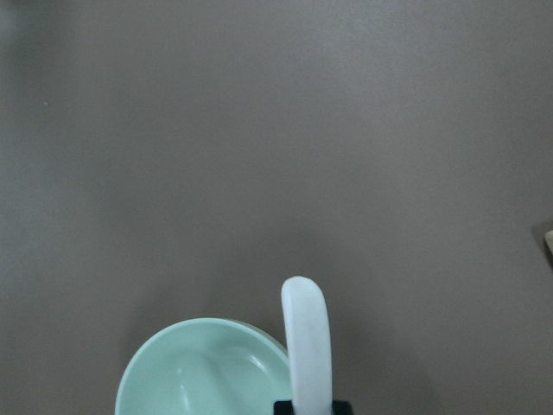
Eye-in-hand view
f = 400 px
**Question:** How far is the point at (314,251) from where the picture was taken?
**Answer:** 29.5 cm.

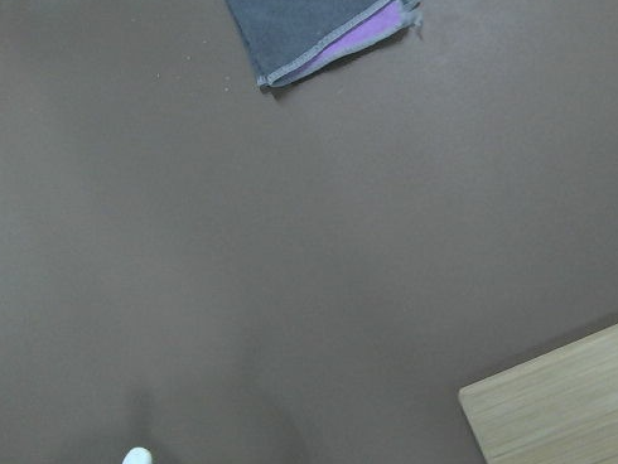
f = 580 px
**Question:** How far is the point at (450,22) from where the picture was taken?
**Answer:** 38.3 cm.

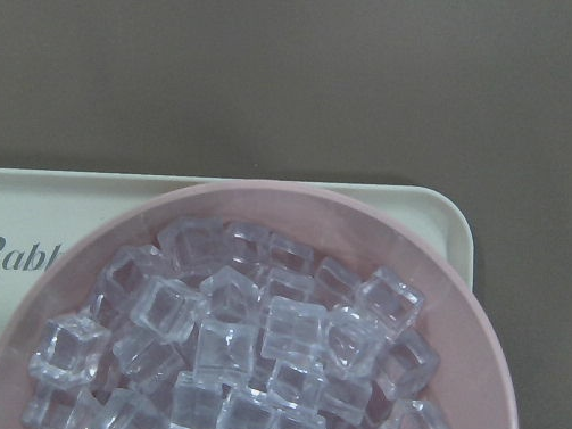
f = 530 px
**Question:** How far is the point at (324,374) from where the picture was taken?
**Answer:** 22.6 cm.

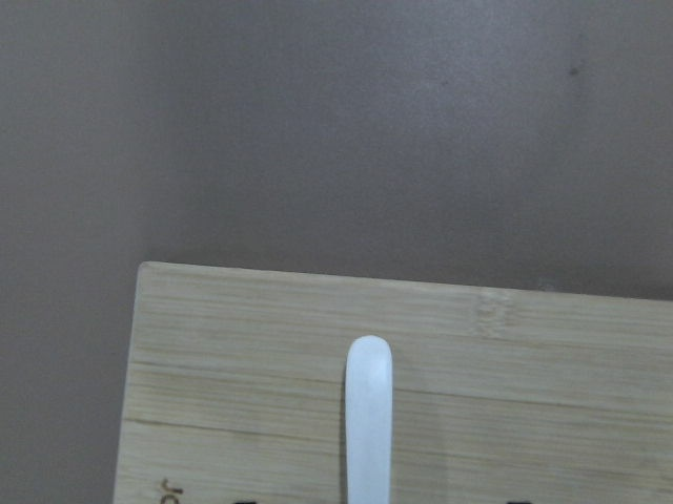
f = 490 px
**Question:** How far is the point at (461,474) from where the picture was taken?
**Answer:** 18.2 cm.

